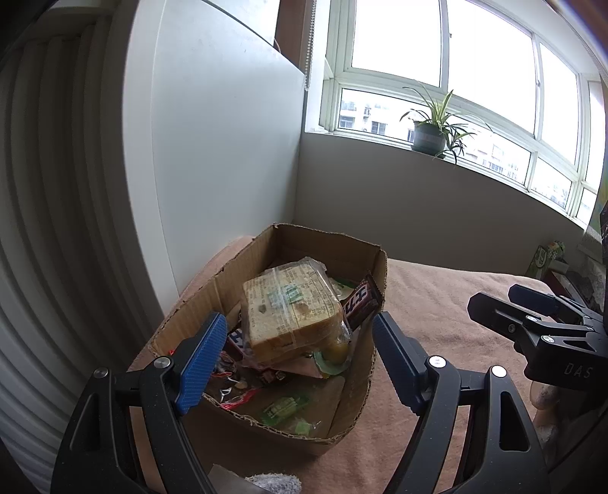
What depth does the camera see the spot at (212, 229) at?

I'd say 32.7 cm.

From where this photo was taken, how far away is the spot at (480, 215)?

The spot at (480, 215) sits about 67.2 cm away.

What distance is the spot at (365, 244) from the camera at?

Around 31.3 cm.

